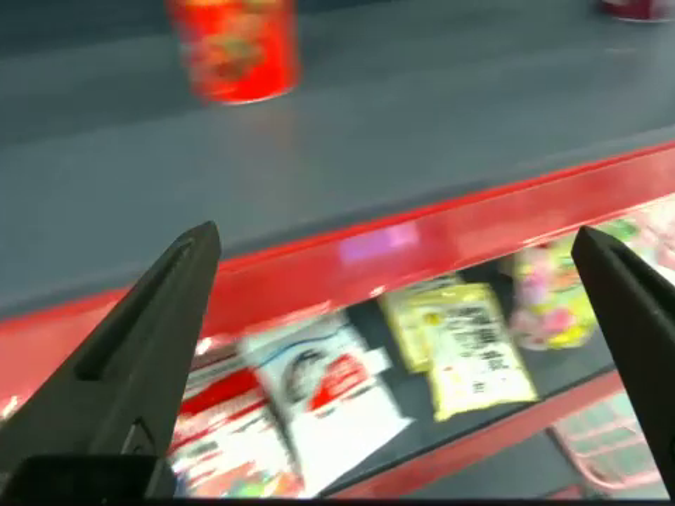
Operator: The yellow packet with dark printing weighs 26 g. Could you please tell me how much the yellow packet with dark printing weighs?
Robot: It weighs 26 g.
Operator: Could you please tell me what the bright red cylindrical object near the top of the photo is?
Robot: It is a can.
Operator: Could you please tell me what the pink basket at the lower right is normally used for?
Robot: Holding or carrying items
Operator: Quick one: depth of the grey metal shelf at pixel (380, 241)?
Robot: 238 mm
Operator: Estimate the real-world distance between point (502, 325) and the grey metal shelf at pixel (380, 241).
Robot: 477 mm
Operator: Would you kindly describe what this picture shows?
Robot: A gripper's two dark fingers are in front of grey shelves with red edges, with a red can on the upper shelf and several colourful packets on the lower one.
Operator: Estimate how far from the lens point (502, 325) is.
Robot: 650 mm
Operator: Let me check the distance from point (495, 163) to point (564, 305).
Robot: 412 mm
